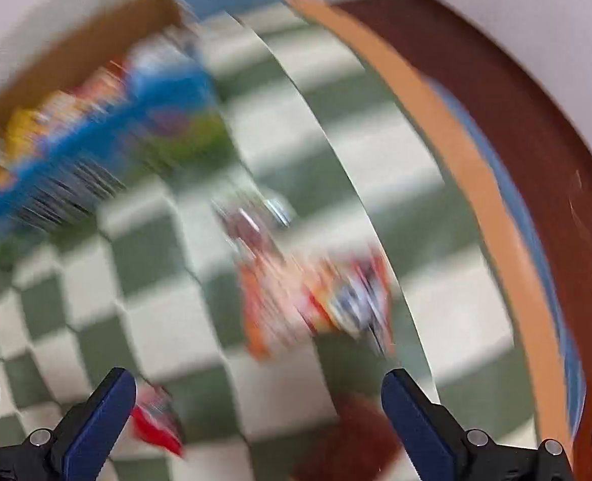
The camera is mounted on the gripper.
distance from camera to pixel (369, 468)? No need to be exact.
The depth is 195 mm.
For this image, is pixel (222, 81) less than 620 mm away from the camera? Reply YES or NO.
YES
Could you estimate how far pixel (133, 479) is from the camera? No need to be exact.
Maybe 214 mm.
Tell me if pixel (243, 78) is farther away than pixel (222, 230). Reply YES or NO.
YES
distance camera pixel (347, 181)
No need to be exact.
Pixel (347, 181) sits about 269 mm away.
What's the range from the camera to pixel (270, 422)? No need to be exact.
I'd estimate 224 mm.
